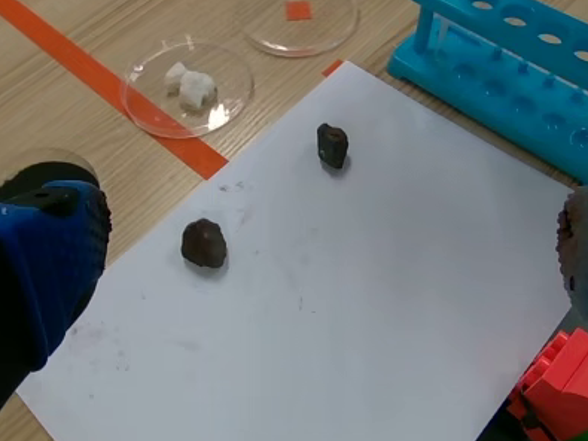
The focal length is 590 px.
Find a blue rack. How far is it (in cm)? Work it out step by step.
Location: (529, 91)
Opposite edges: (494, 129), (559, 12)
Size in pixels = √((559 - 494)² + (129 - 12)²) = 134 px
Real size ≈ 7.6 cm
Depth = focal length · real size / size in pixels = 590 · 7.6 / 134 = 33.5 cm
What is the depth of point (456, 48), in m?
0.390
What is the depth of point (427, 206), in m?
0.353
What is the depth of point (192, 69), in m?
0.424
